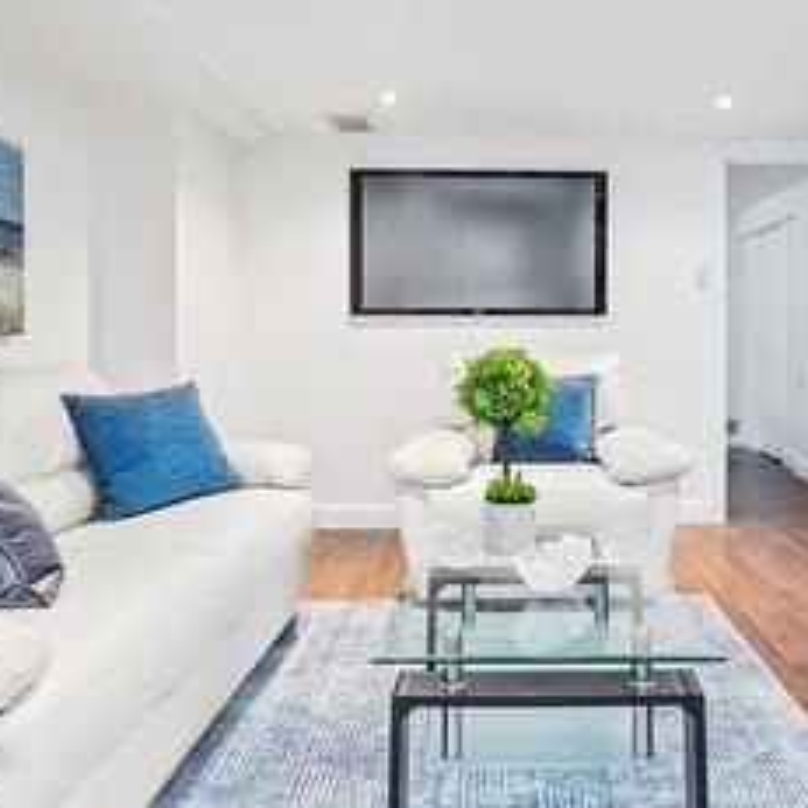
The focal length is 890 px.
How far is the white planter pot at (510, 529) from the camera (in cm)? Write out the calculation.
Endpoints: (482, 528), (537, 528)
True size ≈ 17.8 cm
Size in the image = 537 - 482 = 55 px
Distance = focal length · true size / size in the image = 890 · 17.8 / 55 = 288.0 cm
